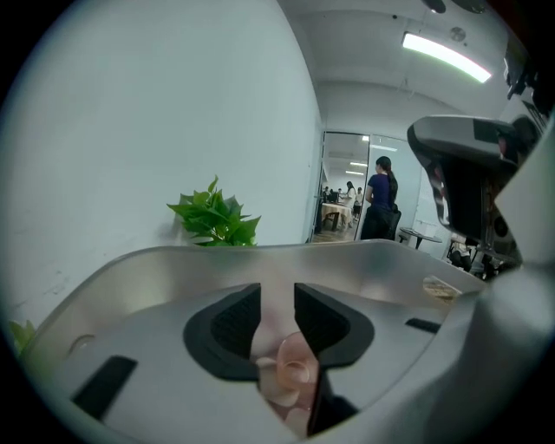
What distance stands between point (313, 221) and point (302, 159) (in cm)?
134.4

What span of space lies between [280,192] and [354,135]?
217.9cm

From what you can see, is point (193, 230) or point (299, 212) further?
point (299, 212)

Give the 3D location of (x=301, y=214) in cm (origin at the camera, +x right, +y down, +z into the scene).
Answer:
(29.8, -9.0, 157.9)

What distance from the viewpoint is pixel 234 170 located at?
44.3cm

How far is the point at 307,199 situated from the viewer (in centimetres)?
173.2

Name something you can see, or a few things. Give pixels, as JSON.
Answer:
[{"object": "cup", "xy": [290, 372]}]

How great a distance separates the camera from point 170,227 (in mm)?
270

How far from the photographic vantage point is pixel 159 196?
23.2 centimetres

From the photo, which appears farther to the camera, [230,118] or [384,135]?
[384,135]

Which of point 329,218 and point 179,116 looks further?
point 329,218

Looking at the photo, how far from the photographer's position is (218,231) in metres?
0.298

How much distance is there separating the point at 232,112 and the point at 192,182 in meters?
0.285

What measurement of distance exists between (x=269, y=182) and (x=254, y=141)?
23.8cm

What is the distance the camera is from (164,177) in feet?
0.767

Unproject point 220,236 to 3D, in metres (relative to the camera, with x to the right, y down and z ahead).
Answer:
(-0.135, 0.035, 0.298)

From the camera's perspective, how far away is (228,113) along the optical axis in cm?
34.3

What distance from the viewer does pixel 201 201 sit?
26.0 centimetres
